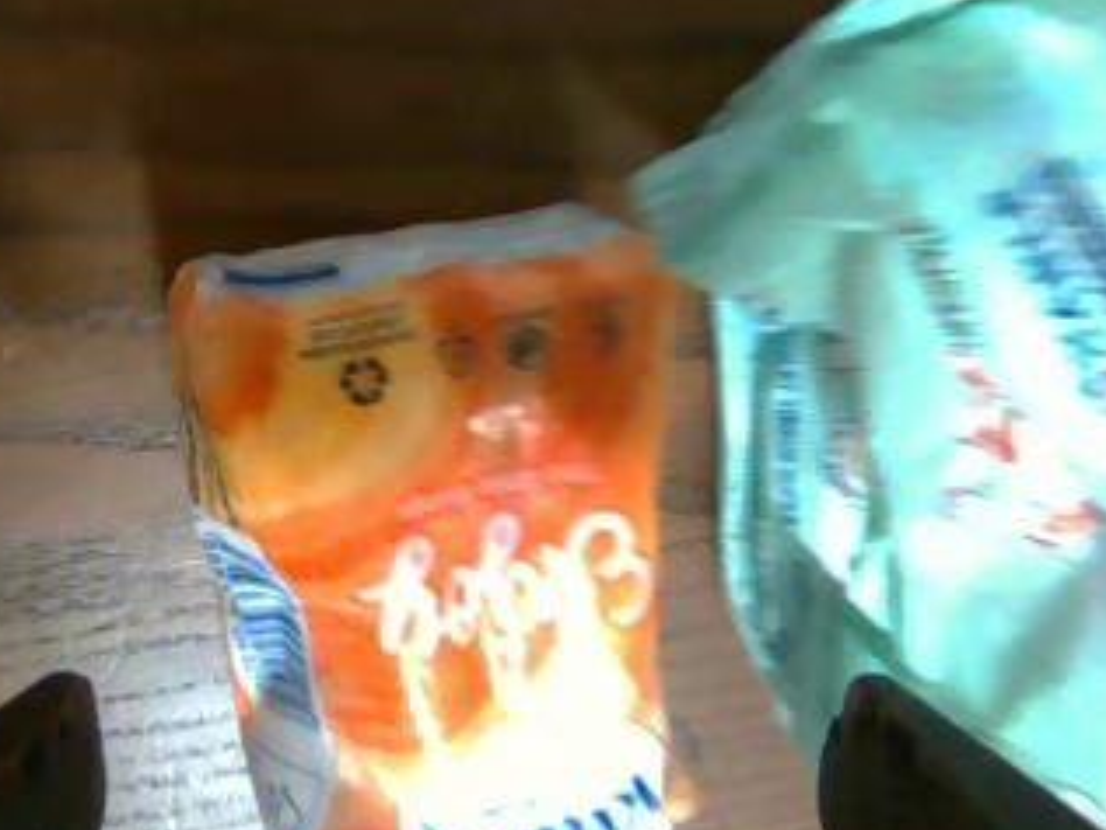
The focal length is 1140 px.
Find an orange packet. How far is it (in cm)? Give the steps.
Pixel: (425, 365)
Edges: (225, 597), (655, 540)
Size in pixels = √((655 − 225)² + (597 − 540)²) = 434 px
True size ≈ 4.5 cm
Distance = focal length × true size / size in pixels = 1140 × 4.5 / 434 = 11.8 cm
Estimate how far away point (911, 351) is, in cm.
11.2
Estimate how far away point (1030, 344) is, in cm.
11.1
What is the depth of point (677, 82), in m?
0.144
